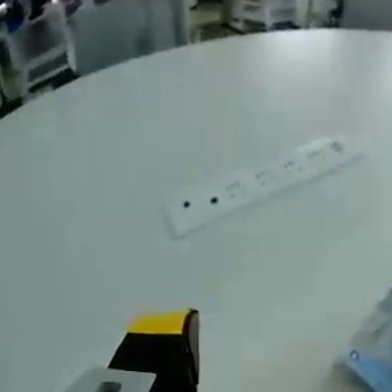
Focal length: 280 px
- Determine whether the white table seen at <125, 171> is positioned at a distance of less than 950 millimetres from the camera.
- yes
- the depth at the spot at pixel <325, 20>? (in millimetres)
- about 2109 millimetres
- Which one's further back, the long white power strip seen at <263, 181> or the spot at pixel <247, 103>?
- the spot at pixel <247, 103>
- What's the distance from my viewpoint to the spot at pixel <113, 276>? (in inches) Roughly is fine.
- about 11 inches
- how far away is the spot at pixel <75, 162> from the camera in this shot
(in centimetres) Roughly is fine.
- about 44 centimetres
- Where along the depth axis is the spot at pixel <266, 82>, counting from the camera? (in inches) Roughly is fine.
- about 21 inches
